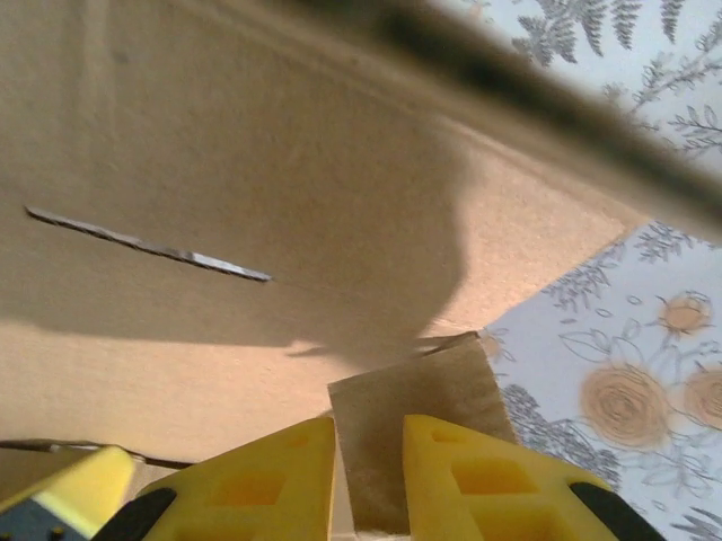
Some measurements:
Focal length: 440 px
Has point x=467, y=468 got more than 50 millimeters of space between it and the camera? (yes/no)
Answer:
yes
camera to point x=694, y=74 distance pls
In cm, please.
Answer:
I'd estimate 19.5 centimeters.
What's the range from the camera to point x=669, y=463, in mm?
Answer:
Depth: 206 millimeters.
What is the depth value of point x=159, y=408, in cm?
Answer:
Approximately 15.8 centimeters.
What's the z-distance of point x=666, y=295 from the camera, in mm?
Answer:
About 205 millimeters from the camera.
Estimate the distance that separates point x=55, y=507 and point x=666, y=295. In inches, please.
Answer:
11.1 inches or so.
